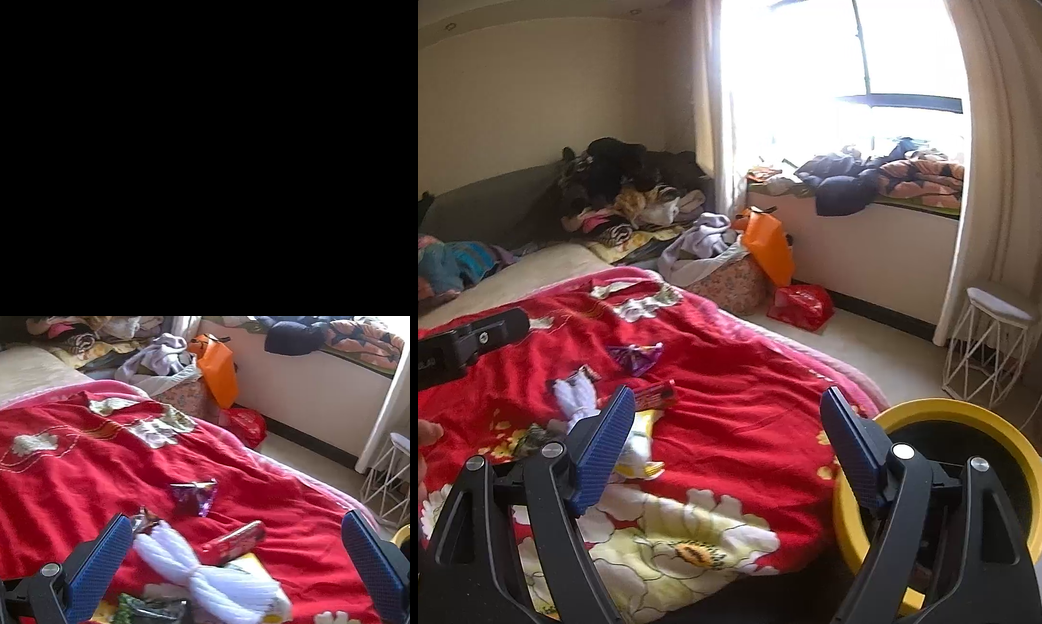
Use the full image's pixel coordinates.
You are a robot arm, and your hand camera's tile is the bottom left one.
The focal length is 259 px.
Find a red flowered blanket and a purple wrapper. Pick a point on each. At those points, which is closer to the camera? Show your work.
Red flowered blanket: pixel (24, 473), depth ≈ 30.6 cm
Purple wrapper: pixel (196, 498), depth ≈ 34.1 cm
Compare the depths: 30.6 < 34.1
Answer: red flowered blanket
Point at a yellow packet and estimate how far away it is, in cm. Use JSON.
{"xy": [259, 567], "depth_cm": 25.7}
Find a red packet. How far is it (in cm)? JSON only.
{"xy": [234, 543], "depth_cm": 28.1}
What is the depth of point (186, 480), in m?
0.38
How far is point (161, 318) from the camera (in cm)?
166.2
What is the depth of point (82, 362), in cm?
131.9
